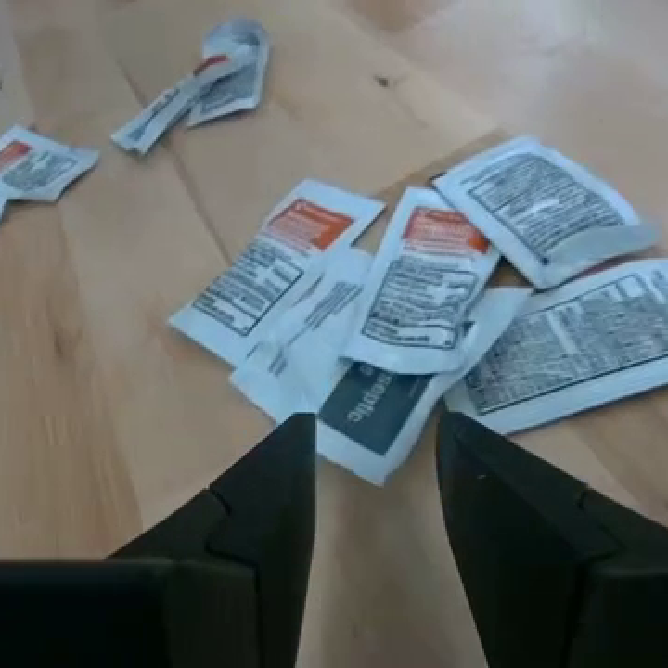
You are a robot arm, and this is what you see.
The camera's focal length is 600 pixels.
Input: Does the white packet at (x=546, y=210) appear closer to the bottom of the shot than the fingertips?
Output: no
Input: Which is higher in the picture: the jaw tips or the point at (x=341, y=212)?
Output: the point at (x=341, y=212)
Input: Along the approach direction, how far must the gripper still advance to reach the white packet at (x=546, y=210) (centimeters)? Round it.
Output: 5 cm
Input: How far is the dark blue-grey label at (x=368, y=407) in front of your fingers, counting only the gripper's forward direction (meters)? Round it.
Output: 0.02 m
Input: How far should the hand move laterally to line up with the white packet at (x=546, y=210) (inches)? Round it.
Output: 2 in to the right
